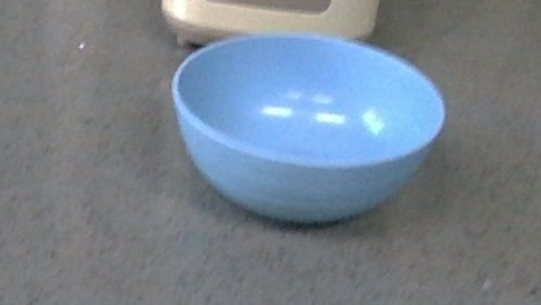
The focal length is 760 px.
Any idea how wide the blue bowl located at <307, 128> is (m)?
0.123 meters
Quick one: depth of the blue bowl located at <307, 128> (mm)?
434 millimeters
